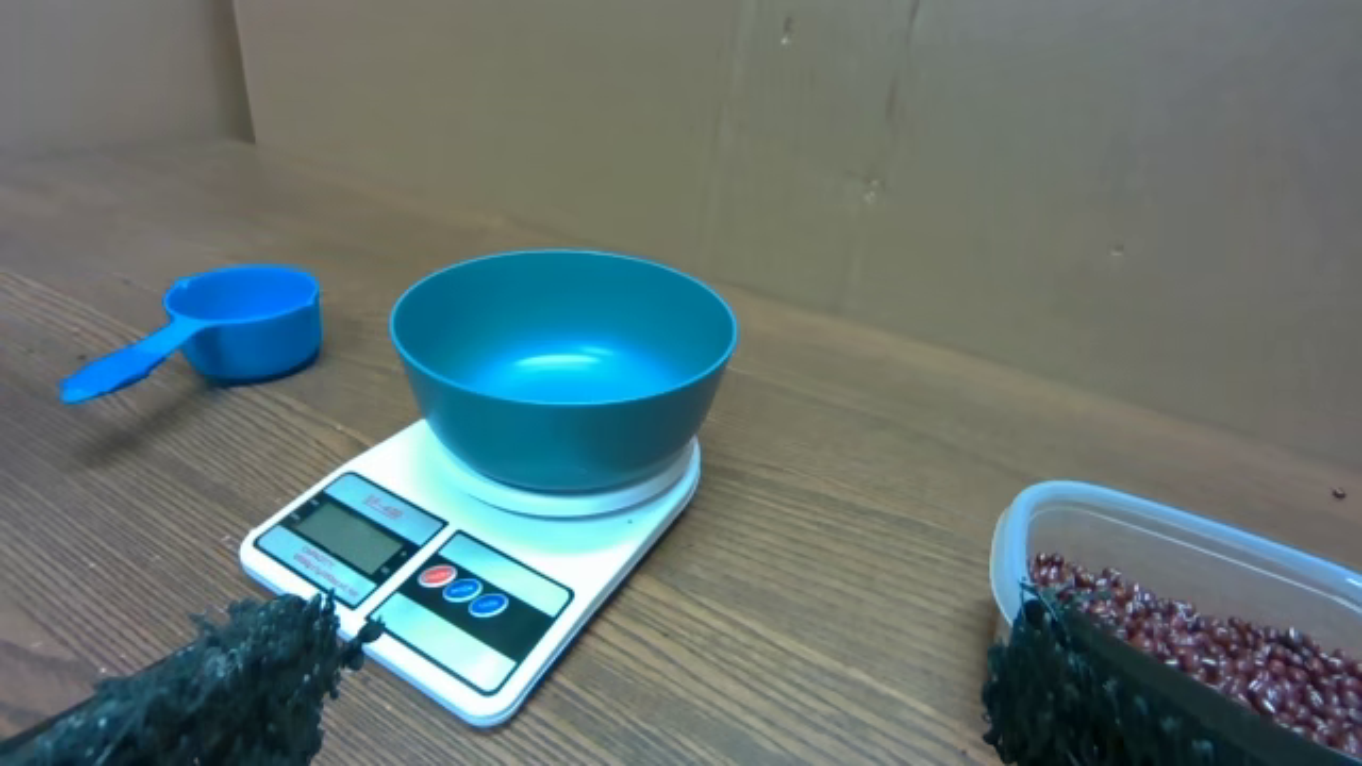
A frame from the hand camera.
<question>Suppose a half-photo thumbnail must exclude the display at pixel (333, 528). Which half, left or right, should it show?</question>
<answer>right</answer>
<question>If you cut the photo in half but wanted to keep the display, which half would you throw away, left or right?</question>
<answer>right</answer>
